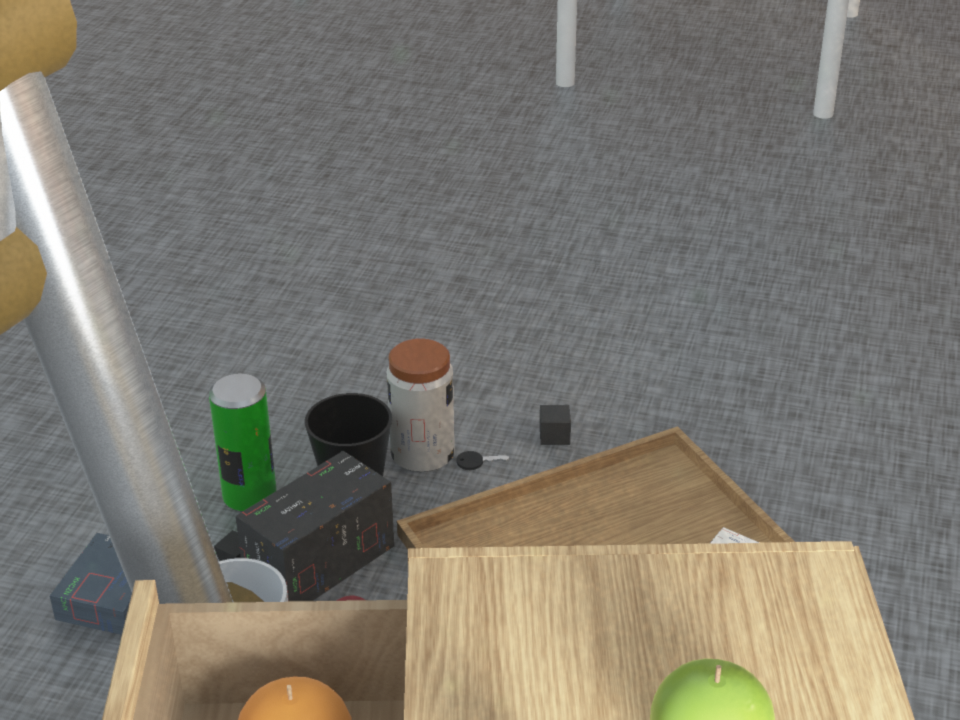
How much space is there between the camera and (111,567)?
1.385m

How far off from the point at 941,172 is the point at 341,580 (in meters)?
1.081

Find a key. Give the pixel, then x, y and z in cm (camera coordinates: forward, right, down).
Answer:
(476, 460), at (155.2, -0.4, 10.2)

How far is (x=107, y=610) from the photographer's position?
134.5cm

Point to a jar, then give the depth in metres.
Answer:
(421,405), 1.487 metres

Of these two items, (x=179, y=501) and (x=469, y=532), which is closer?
(x=179, y=501)

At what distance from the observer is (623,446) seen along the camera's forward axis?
1.546 metres

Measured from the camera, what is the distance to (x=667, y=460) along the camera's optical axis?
1551mm

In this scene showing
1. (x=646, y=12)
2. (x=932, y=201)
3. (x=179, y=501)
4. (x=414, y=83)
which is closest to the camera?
(x=179, y=501)

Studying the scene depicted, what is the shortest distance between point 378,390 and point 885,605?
57.9 centimetres

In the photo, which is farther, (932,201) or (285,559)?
(932,201)

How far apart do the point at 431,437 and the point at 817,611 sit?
2.198 ft

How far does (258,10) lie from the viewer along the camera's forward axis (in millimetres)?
2521

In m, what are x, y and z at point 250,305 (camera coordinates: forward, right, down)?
(1.796, -0.268, -0.064)

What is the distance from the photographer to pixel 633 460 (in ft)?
5.089

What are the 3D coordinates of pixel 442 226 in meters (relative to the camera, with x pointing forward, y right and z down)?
(1.943, -0.047, -0.169)

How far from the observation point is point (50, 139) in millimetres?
942

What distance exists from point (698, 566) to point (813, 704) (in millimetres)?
120

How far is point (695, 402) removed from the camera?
1.635 meters
